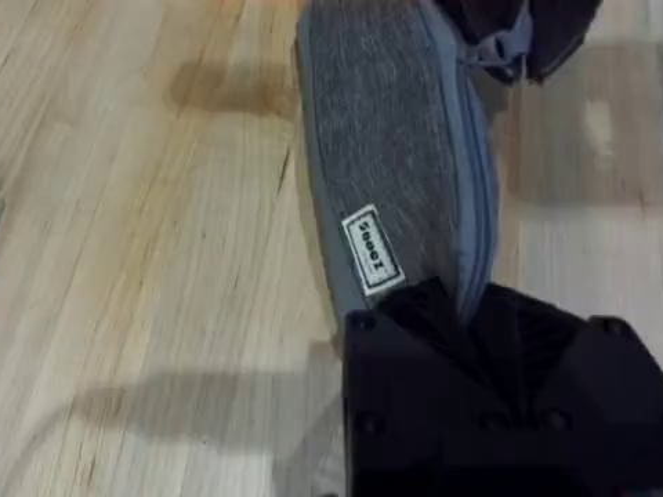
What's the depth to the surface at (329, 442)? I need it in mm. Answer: roughly 235 mm
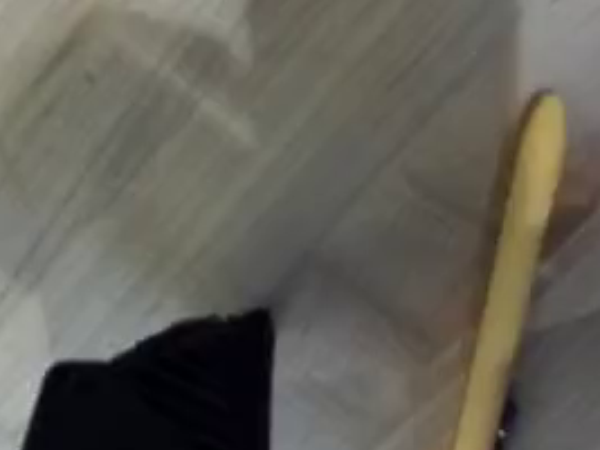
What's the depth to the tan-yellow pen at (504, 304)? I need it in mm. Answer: roughly 203 mm
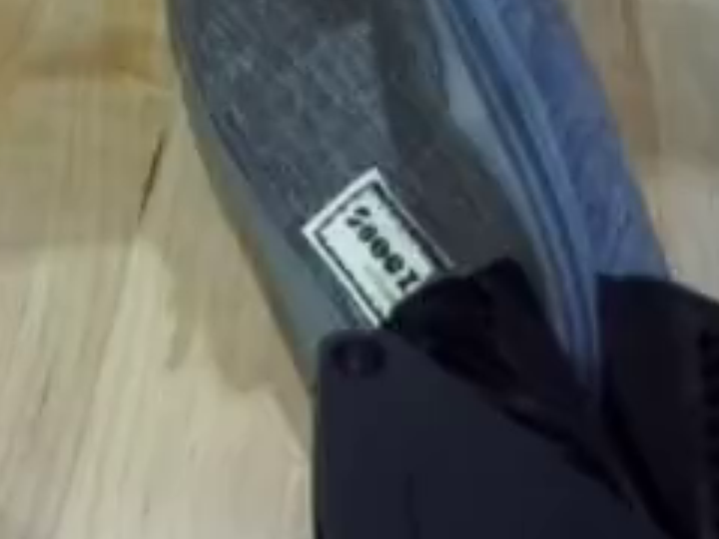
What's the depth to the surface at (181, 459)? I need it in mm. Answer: roughly 238 mm
